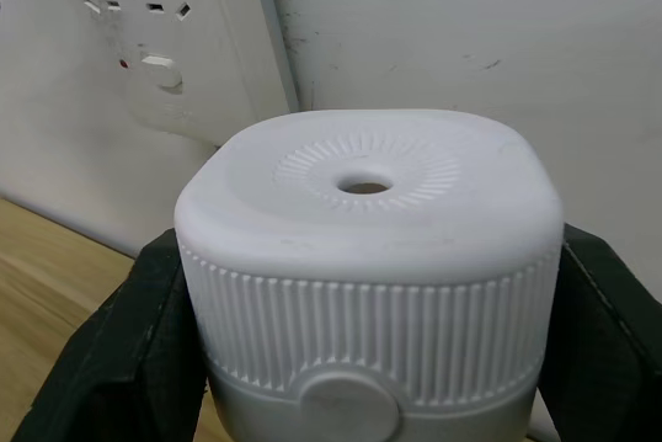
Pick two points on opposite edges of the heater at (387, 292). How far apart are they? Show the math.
Actual span ≈ 5.0 cm
Opposite edges: (190, 292), (554, 292)
Span in pixels = 554 - 190 = 364 px
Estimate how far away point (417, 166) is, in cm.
8.1
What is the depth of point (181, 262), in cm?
7.6
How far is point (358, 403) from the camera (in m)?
0.063
